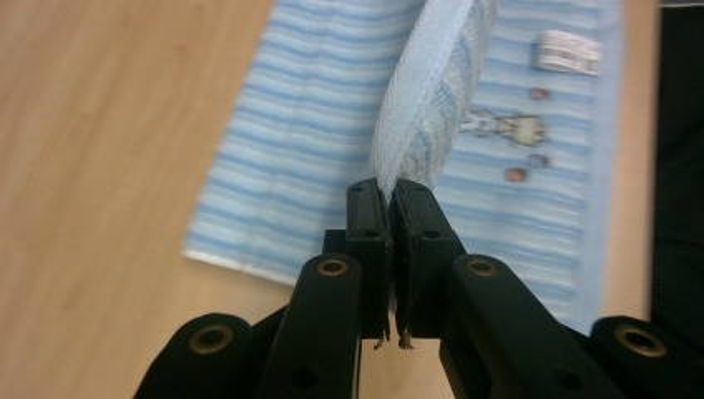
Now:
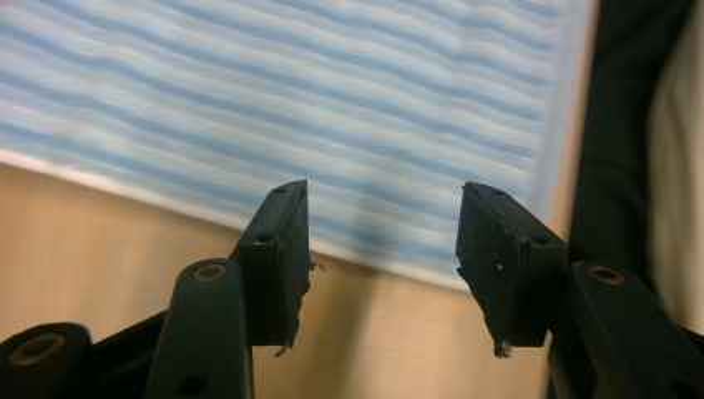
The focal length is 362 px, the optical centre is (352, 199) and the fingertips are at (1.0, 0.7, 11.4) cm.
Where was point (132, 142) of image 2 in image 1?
[283, 245]
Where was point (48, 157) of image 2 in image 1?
[238, 259]
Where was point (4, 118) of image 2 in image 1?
[215, 236]
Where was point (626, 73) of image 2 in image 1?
[698, 161]
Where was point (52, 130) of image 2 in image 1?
[240, 241]
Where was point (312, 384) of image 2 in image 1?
out of view
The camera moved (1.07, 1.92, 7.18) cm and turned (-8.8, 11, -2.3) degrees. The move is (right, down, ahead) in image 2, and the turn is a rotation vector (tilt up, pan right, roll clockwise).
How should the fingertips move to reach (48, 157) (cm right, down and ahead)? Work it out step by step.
In image 1: (238, 259)
Lens distortion: small
Without the rotation = (238, 259) rotated by (8.8, -11, 2.3) degrees = (156, 199)
Shift in x = 156 - 48 = 108 px
Pixels from centre = 156 - 352 = -196 px
Depth = (focal length × move right - pixels from centre × move ahead) / shift = (362 × 1.07 - (-196) × 7.18) / 108 = (387.34 - (-1407.28)) / 108 = 1794.62 / 108 = 16.6 cm
Right of the camera ≈ -14.1 cm
Down from the camera ≈ -2.0 cm
Offset = (right, down, depth) - fingertips = (-14.1, -2.0, 16.6) - (1.0, 0.7, 11.4) = (-15.1, -2.7, 5.2) cm
Between the fingers? no
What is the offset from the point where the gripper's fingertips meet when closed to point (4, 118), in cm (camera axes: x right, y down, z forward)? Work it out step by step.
In image 1: (215, 236)
Lens distortion: small
Without the rotation = (215, 236) rotated by (8.8, -11, 2.3) degrees = (128, 173)
Shift in x = 128 - 4 = 124 px
Pixels from centre = 128 - 352 = -224 px
Depth = (focal length × move right - pixels from centre × move ahead) / shift = (362 × 1.07 - (-224) × 7.18) / 124 = (387.34 - (-1608.32)) / 124 = 1995.66 / 124 = 16.1 cm
Right of the camera = (x - centre x) × depth / focal length = (4 - 352) × 16.1 / 362 = -15.5 cm
Down from the camera = (y - centre y) × depth / focal length = (118 - 199) × 16.1 / 362 = -3.6 cm
Offset = (right, down, depth) - fingertips = (-15.5, -3.6, 16.1) - (1.0, 0.7, 11.4) = (-16.5, -4.3, 4.7) cm
Between the fingers? no
